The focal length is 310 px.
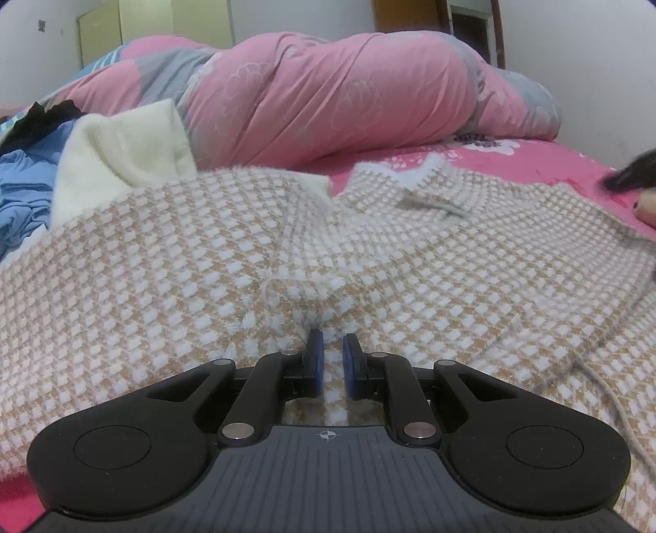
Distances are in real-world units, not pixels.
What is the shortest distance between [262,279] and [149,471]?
4.84 inches

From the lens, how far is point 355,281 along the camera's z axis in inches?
7.14

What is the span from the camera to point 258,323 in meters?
0.14

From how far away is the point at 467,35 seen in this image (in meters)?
1.77

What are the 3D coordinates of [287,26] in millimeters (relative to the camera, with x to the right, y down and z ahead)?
(-286, -1687, 1633)

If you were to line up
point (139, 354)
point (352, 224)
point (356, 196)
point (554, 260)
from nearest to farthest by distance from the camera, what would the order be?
point (139, 354), point (554, 260), point (352, 224), point (356, 196)

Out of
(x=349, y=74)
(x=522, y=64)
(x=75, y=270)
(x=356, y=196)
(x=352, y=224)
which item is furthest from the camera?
(x=522, y=64)

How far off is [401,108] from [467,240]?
0.34 meters

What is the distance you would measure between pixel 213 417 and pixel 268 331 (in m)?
0.07

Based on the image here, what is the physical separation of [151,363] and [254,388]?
76 mm

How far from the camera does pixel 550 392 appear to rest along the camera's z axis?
0.12 m

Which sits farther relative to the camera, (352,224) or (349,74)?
(349,74)

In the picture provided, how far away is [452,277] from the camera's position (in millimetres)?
200

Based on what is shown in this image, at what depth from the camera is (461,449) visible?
0.05 m

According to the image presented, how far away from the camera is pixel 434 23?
67.47 inches

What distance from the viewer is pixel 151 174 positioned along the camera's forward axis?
278 mm

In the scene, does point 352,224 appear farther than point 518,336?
Yes

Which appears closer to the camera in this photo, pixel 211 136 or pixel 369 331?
pixel 369 331

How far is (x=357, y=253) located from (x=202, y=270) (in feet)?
0.35

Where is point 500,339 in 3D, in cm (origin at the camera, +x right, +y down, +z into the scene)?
(9.8, 4.0, 15.4)

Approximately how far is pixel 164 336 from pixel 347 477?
0.12 m

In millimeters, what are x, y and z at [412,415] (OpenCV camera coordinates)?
(20, 35, 67)

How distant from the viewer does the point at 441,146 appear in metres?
0.58
